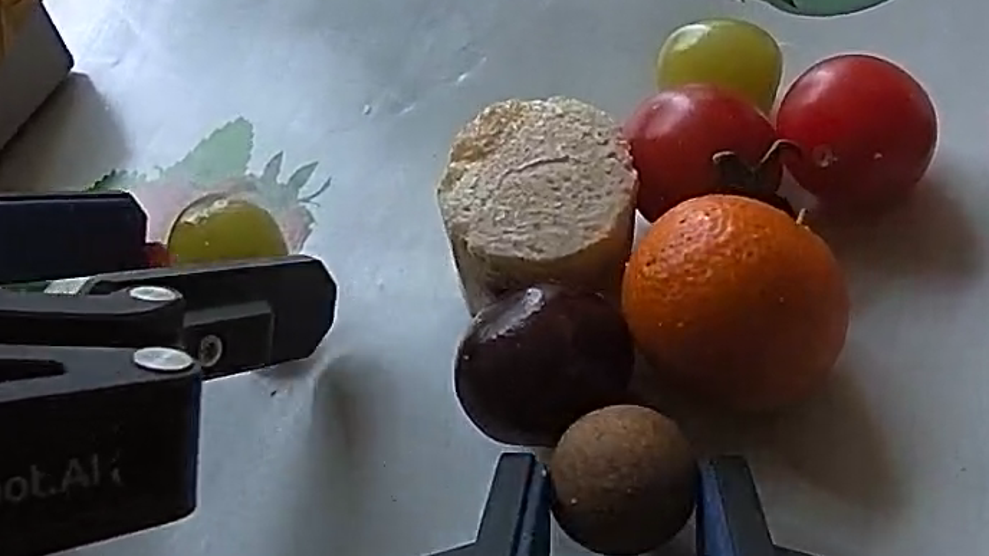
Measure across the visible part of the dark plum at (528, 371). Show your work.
True size ≈ 2.9 cm
Endpoints: (463, 410), (621, 317)
Size in pixels = √((621 − 463)² + (410 − 317)²) = 183 px
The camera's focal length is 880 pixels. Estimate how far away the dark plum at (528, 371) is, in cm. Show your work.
Depth = focal length × true size ÷ size in pixels = 880 × 2.9 ÷ 183 = 13.9 cm
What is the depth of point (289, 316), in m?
0.149
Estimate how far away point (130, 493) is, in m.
0.082
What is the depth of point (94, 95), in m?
0.220
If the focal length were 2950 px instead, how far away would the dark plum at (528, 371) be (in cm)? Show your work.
Depth = focal length × true size ÷ size in pixels = 2950 × 2.9 ÷ 183 = 46.7 cm
